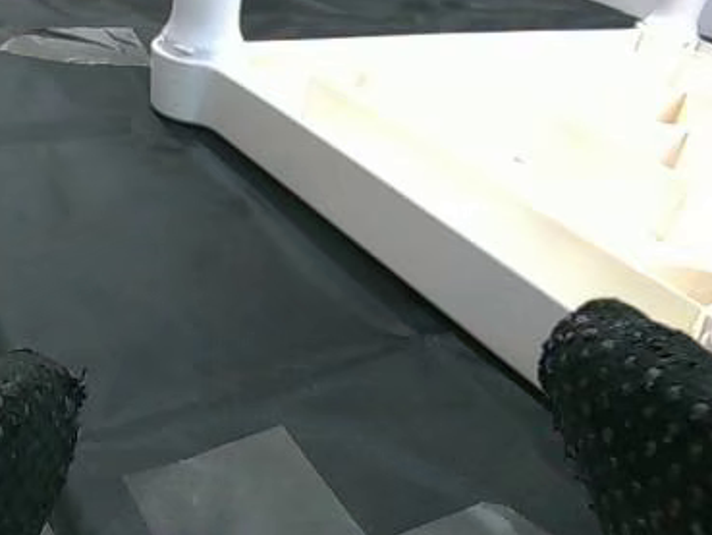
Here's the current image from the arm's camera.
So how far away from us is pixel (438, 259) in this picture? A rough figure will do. 31cm.
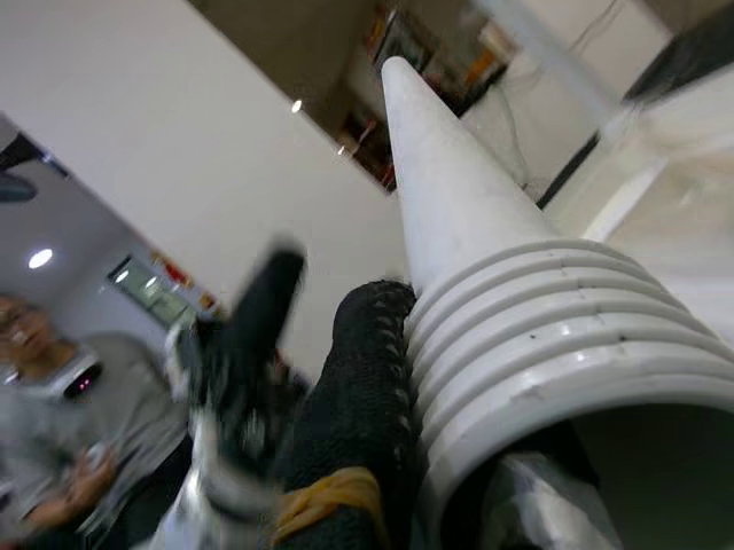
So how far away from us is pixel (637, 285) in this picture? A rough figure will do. 7cm.
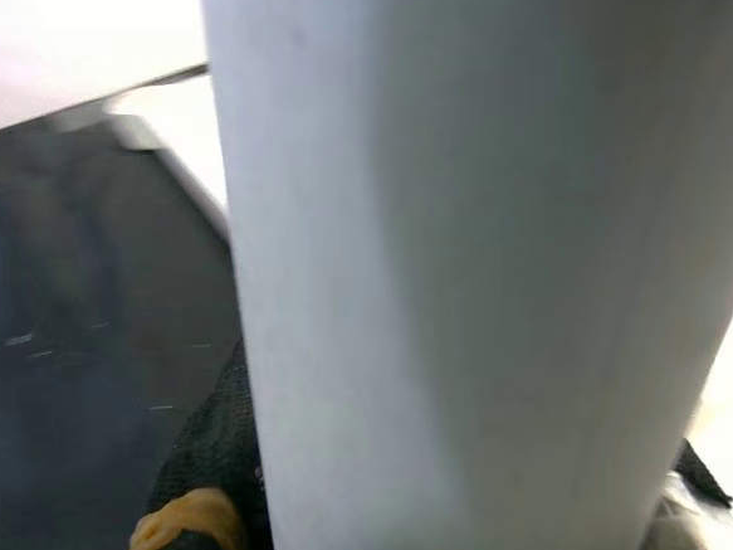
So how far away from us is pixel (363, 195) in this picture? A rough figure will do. 5cm.
